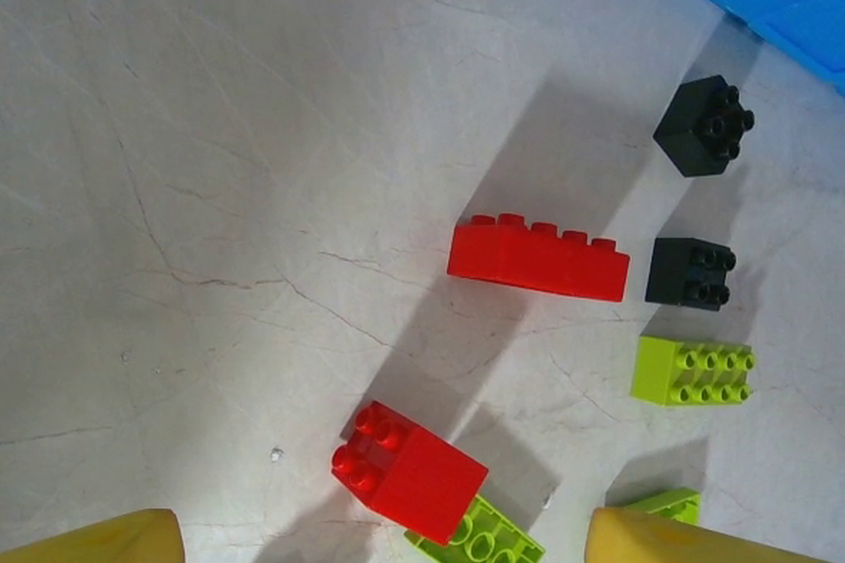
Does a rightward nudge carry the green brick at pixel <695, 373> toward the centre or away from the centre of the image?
Away from the centre.
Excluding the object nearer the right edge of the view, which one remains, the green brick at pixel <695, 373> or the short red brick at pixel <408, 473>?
The short red brick.
